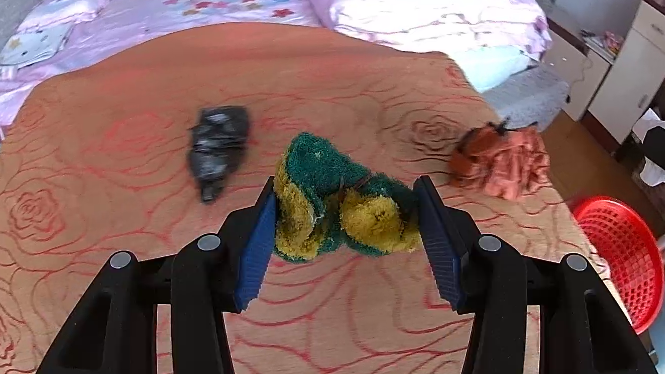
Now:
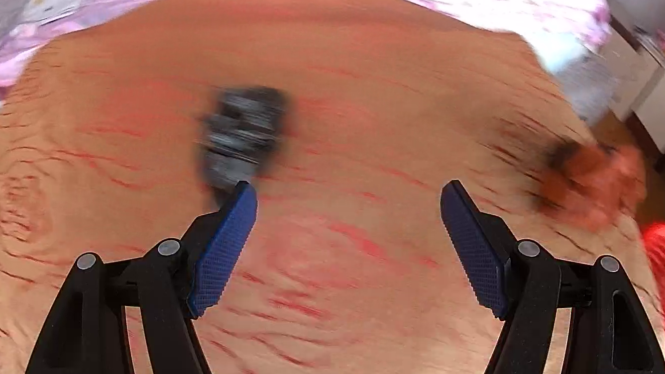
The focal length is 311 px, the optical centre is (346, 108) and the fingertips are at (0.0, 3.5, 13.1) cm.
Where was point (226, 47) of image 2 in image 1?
[198, 83]
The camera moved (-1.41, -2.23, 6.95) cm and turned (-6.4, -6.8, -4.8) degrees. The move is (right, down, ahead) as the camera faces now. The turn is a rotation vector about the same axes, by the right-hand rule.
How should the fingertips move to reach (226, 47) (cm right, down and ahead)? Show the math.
Match in image 1: (198, 83)
Lens distortion: too large to triangulate
Depth ~ 25.6 cm
Right of the camera ~ -10.6 cm
Down from the camera ~ -5.5 cm
From the fingertips = (right, down, depth) - fingertips = (-10.6, -5.5, 25.6) - (0.0, 3.5, 13.1) = (-10.6, -9.0, 12.5) cm
Between the fingers? no
